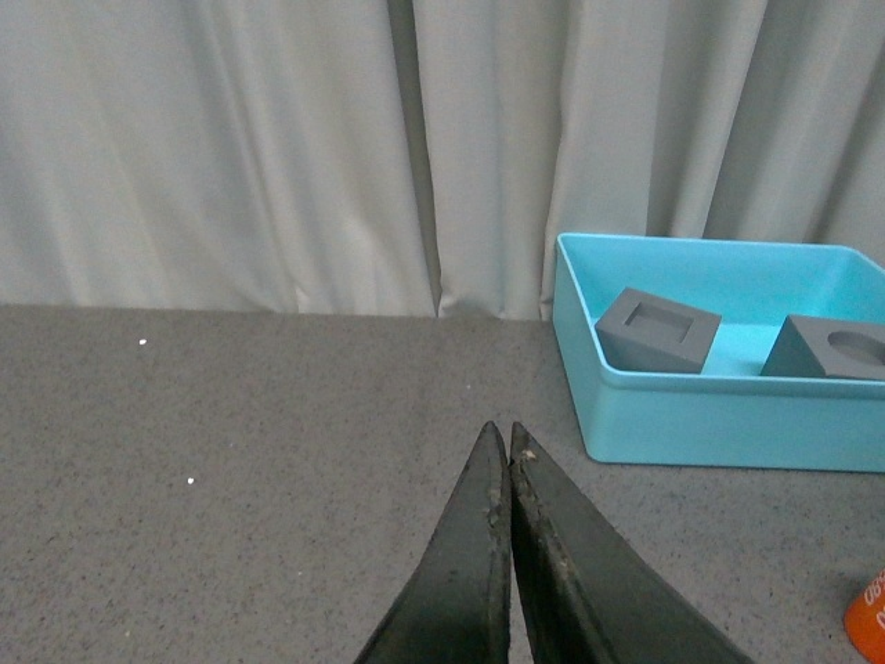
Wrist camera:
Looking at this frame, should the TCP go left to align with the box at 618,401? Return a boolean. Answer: False
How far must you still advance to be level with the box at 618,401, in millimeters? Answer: 251 mm.
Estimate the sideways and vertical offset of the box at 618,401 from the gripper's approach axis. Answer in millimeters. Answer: Right: 120 mm / down: 176 mm.
